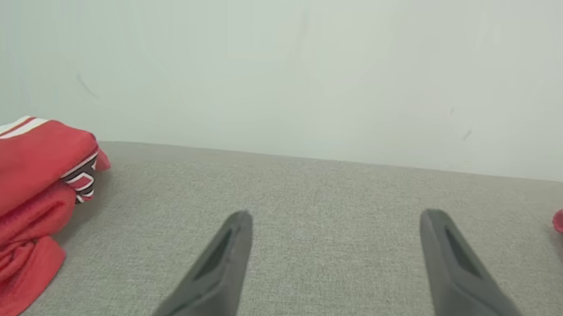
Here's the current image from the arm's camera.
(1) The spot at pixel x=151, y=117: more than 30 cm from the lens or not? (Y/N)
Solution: Y
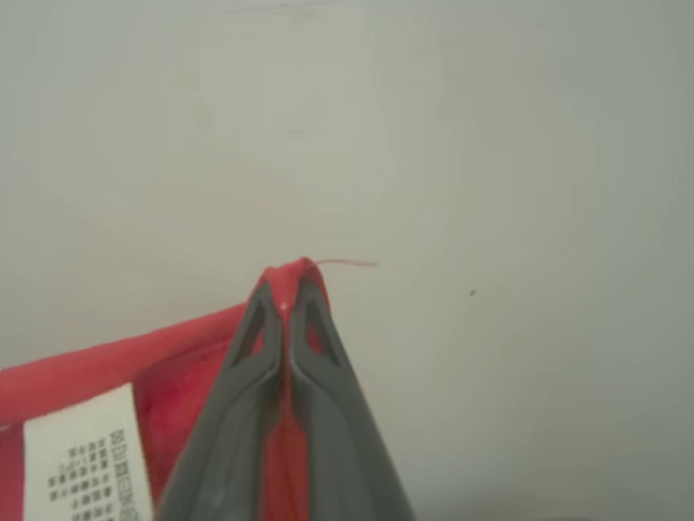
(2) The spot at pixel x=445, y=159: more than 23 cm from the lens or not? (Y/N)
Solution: Y
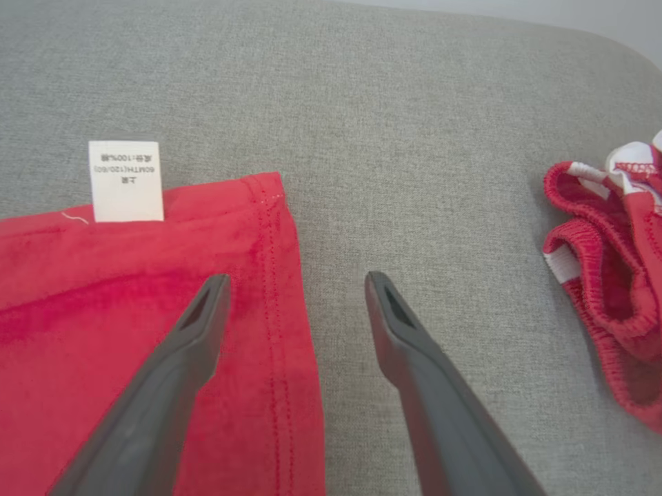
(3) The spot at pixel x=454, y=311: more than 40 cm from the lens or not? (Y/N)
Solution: N
